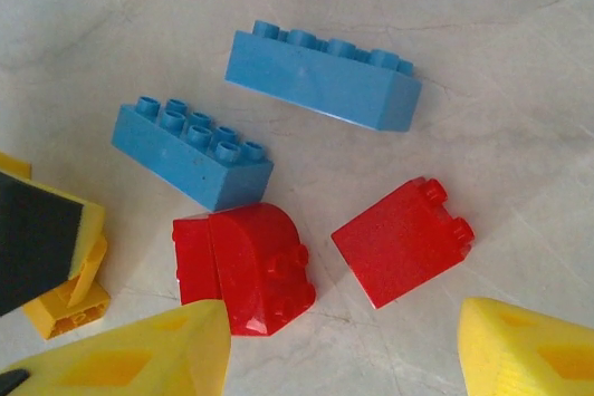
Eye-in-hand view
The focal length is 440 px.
**how far from the long blue lego at (369, 88) are the gripper tips right now
A rough figure will do.**
72 mm

**Does the TCP fall short of the small blue brick at (222, 172) after 100 mm along its heading?**
No

**to reach the small blue brick at (222, 172) do the jaws go right?**
No

